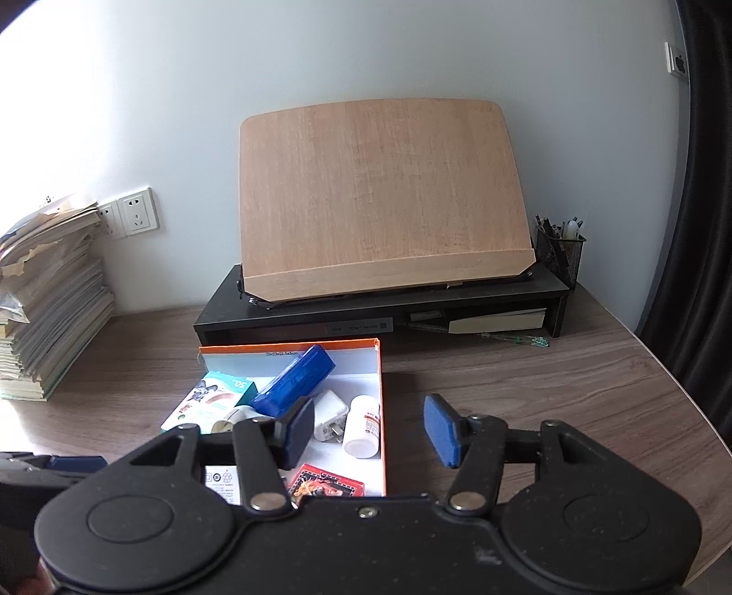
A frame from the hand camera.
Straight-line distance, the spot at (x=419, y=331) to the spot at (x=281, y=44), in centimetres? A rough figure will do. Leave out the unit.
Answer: 52
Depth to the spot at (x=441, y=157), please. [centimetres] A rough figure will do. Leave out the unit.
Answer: 42
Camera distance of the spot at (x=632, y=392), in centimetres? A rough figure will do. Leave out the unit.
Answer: 32
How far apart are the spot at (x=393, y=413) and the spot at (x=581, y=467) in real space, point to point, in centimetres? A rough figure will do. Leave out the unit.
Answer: 31
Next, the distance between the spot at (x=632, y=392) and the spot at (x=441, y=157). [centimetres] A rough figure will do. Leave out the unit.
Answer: 40
